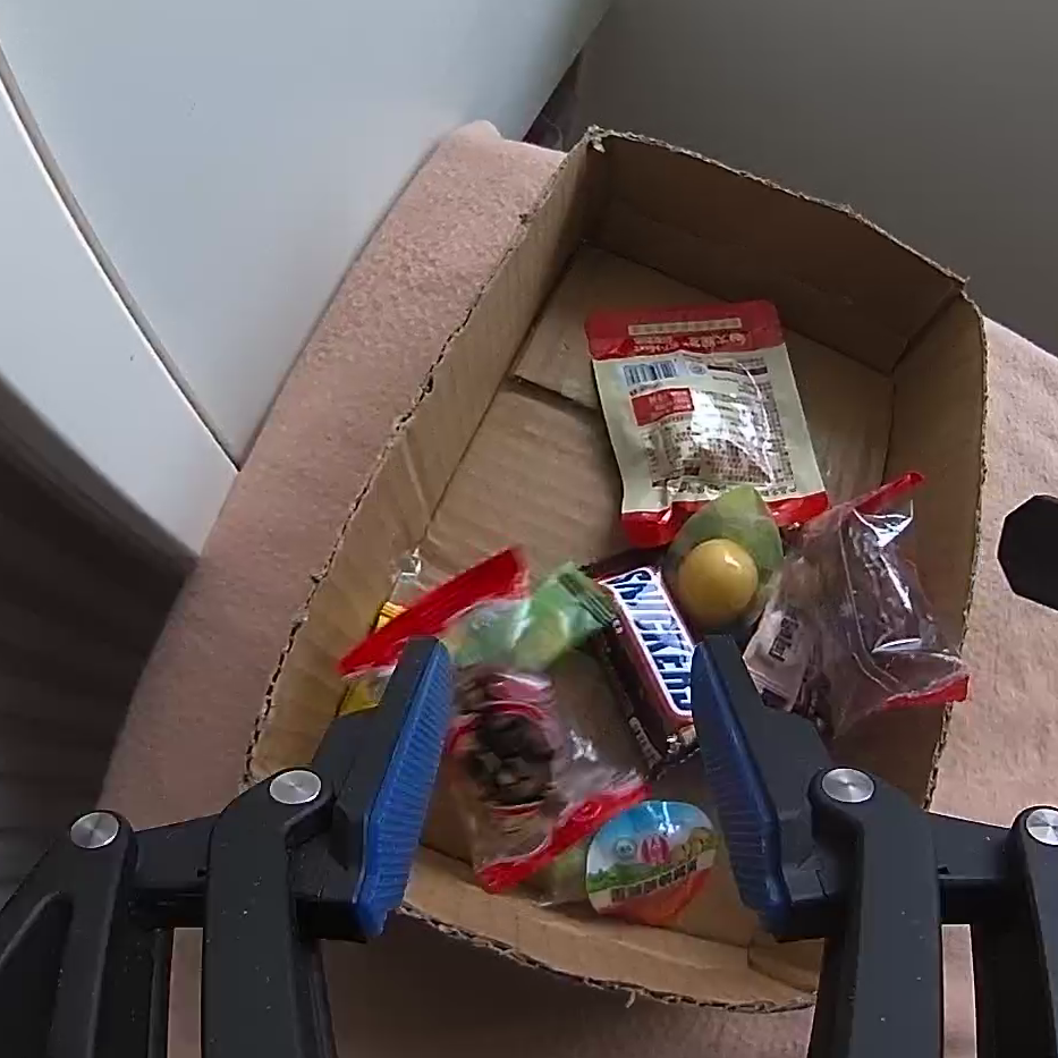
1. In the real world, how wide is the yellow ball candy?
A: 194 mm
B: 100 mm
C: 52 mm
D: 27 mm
D: 27 mm
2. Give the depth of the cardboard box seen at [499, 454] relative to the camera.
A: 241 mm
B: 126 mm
A: 241 mm
